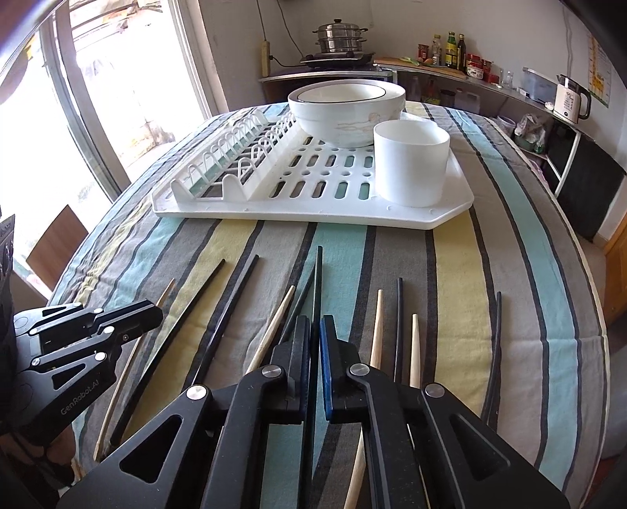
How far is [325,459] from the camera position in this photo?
0.309 ft

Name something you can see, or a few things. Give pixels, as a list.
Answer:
- black chopstick [317, 281]

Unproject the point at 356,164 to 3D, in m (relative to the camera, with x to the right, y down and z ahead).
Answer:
(0.047, -0.104, 0.238)

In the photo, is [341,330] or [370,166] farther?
[370,166]

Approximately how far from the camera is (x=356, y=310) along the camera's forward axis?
147 millimetres

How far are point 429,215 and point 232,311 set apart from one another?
16.1 cm

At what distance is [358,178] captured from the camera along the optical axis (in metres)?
0.219

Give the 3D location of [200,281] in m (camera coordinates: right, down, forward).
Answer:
(-0.088, 0.015, 0.178)

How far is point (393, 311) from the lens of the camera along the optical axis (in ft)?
0.467

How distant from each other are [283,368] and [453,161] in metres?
0.255

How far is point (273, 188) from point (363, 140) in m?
0.115

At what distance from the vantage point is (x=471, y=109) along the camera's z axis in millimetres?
865

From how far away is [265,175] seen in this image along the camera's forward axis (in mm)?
244

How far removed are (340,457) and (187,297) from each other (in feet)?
0.506

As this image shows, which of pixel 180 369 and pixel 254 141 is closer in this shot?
pixel 180 369

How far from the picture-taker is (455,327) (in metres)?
0.128

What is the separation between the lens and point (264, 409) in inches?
2.28

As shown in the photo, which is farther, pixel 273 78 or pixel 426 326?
pixel 273 78
